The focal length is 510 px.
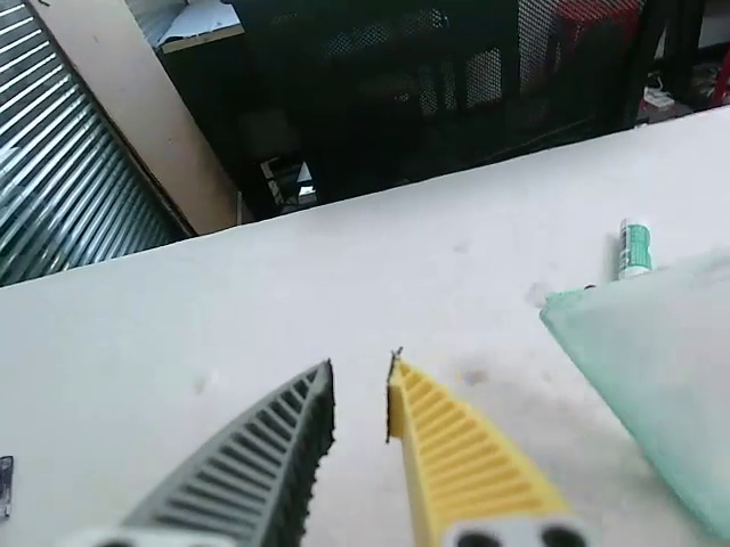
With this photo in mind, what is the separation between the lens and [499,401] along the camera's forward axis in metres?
0.299

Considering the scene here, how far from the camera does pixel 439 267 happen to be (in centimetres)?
40.4

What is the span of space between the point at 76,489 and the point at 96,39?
92.7cm

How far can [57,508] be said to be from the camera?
0.311 m

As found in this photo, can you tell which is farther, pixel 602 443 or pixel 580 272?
pixel 580 272

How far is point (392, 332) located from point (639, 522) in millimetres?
179

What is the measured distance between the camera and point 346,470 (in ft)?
0.945

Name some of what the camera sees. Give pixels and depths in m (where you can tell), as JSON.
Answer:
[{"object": "white table", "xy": [229, 296], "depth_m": 0.435}, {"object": "mint pouch", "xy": [656, 377]}]

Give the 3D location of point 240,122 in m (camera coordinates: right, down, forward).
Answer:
(-0.353, -0.427, 1.467)

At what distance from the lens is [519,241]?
1.334ft

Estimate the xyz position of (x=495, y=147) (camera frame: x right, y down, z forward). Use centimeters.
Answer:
(16.7, -15.9, 65.5)

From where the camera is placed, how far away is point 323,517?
270 millimetres

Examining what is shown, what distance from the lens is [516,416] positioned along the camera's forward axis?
289mm

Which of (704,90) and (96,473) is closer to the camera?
(96,473)

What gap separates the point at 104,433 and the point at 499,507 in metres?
0.341

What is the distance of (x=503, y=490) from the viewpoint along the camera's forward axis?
0.270ft

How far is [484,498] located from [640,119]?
73.1cm

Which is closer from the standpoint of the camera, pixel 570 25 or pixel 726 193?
pixel 726 193
